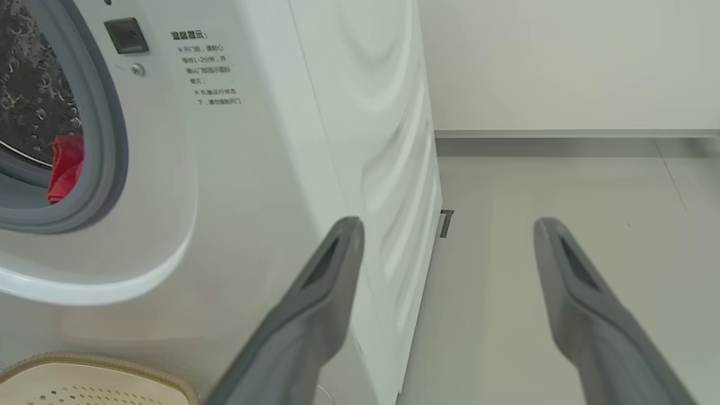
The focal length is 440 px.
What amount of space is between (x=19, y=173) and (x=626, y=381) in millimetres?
596

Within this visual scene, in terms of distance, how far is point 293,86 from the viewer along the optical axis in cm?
30.1

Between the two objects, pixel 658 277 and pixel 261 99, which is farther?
pixel 658 277

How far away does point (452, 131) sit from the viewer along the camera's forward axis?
0.947 meters

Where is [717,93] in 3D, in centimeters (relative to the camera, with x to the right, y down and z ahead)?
(66.6, -20.8, 73.1)

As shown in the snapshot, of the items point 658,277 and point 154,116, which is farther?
point 658,277

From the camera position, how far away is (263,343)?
7.7 cm

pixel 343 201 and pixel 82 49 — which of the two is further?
pixel 343 201

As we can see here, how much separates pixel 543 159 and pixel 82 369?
89.0 centimetres

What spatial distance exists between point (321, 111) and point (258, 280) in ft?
0.499

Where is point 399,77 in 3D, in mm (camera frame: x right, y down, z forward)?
(50, -160, 567)

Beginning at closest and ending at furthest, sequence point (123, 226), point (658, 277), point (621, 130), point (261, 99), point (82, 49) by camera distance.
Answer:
point (261, 99) < point (82, 49) < point (123, 226) < point (658, 277) < point (621, 130)

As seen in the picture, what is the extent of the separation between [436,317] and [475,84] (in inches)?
18.98

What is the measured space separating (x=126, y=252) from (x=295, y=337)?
16.32 inches

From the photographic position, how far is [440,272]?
0.731m

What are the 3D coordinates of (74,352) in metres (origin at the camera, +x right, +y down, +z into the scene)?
(-0.328, 0.174, 0.545)

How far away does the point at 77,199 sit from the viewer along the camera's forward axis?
0.403 meters

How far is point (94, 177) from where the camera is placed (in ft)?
1.259

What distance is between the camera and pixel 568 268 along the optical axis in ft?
0.293

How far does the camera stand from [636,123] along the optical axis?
2.662ft

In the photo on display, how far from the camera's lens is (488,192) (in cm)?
89.4

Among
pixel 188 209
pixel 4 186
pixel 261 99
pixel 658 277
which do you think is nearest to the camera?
pixel 261 99

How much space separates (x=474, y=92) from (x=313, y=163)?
647 mm
